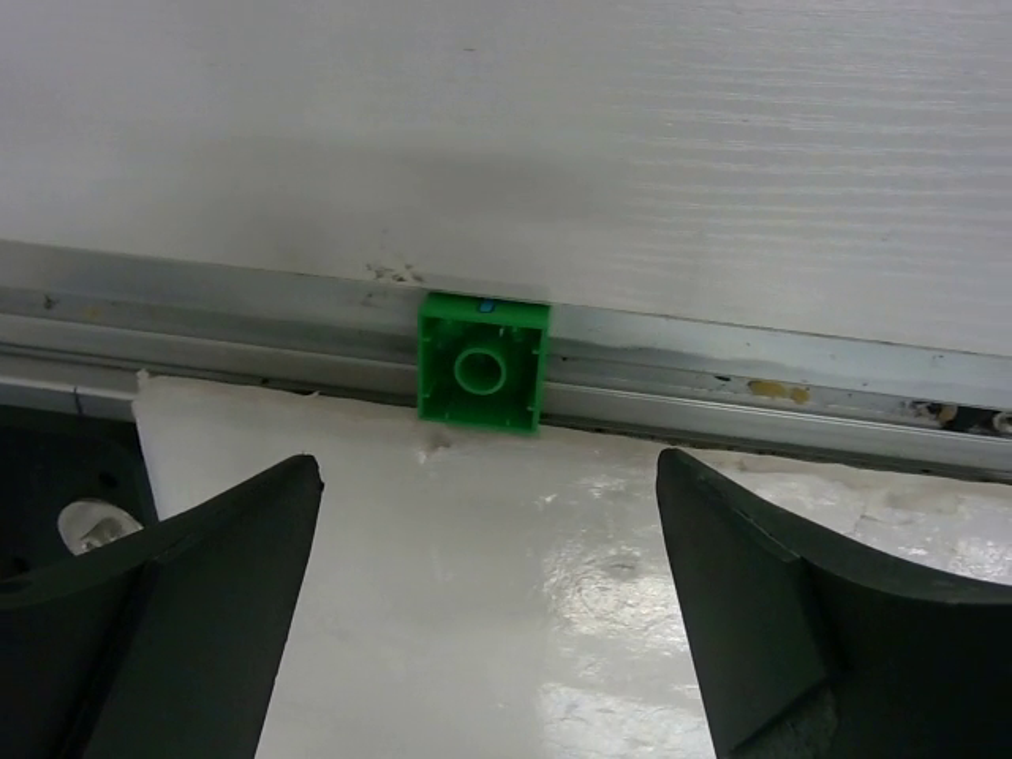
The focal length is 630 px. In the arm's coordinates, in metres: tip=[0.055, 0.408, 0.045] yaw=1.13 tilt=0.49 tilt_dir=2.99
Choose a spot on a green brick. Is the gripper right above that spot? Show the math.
Green brick: at (483, 348)
Where the gripper would land: (499, 431)
Error right in the image ≈ -0.003 m
Error up in the image ≈ 0.024 m
Image right, in the arm's axes = (cos(yaw), sin(yaw)) = (cos(1.13), sin(1.13)) = (0.427, 0.904)
Image up, in the arm's axes = (-sin(yaw), cos(yaw)) = (-0.904, 0.427)
Move = error right × image right + error up × image up = -0.003 × (0.427, 0.904) + 0.024 × (-0.904, 0.427) = (-0.023, 0.008) m
New position = tip + move = (0.055, 0.408) + (-0.023, 0.008) = (0.032, 0.416) m
Length of the move = √((-0.023)² + 0.008²) = 0.024 m
Lined up (within 0.02 m)? 0.024 ≥ 0.02, so no
